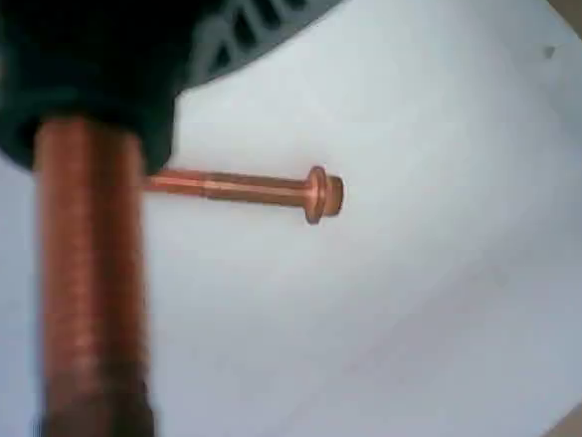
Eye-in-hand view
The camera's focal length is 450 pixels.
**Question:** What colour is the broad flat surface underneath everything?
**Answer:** White, with a slightly bluish tint

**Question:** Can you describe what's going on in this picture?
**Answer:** A copper-coloured bolt with a flanged head lies on a plain, pale surface. In the blurry foreground on the left, a thick copper-coloured rod sticks out of a dark fitting and hides part of the bolt. A dark piece with cut-out slots reaches across the top.

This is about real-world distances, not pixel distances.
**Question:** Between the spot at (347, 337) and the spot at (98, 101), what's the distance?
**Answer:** about 240 mm

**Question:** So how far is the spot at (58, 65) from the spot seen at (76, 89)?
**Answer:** about 6 mm

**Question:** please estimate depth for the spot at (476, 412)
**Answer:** about 256 mm

